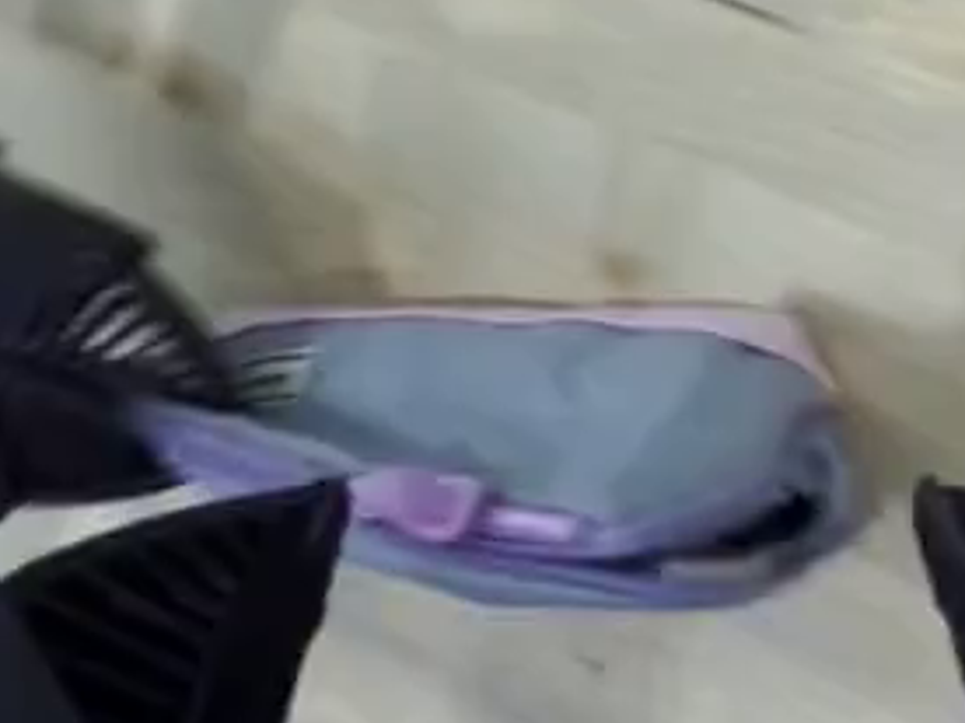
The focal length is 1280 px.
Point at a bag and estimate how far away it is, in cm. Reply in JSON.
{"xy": [592, 462], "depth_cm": 31.8}
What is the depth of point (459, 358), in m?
0.366
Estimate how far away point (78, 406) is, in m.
0.350
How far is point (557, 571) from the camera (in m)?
0.311
